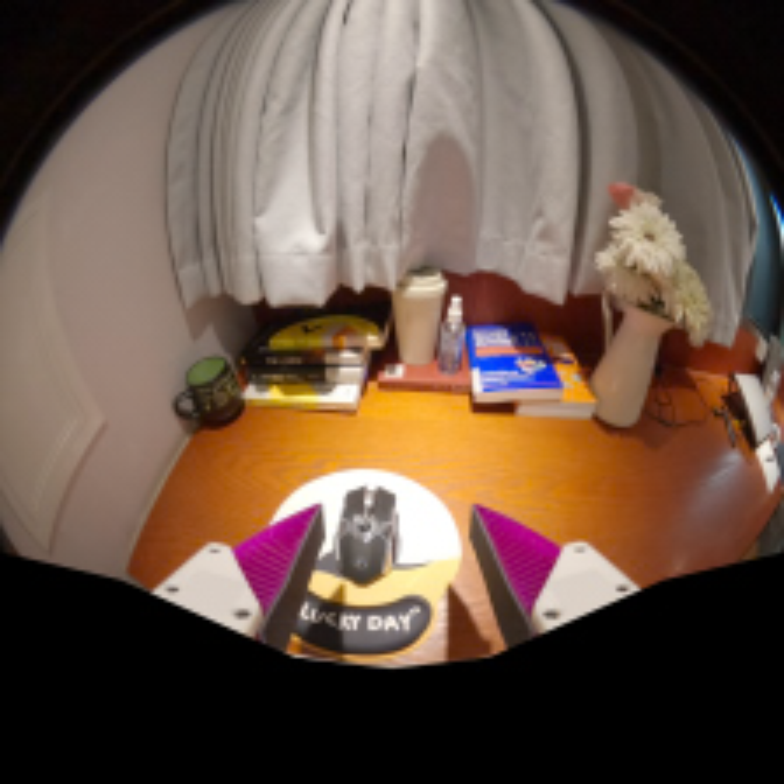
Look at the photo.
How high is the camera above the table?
about 34.5 centimeters
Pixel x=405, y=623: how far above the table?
about 2.0 centimeters
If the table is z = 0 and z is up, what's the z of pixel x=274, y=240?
about 28.2 centimeters
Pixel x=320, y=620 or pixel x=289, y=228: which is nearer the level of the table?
pixel x=320, y=620
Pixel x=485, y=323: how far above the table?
about 5.5 centimeters
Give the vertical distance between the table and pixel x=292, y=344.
about 8.1 centimeters
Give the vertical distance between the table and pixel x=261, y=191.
about 35.3 centimeters
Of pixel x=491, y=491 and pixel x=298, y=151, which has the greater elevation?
pixel x=298, y=151
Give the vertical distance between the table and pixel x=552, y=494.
about 0.0 centimeters
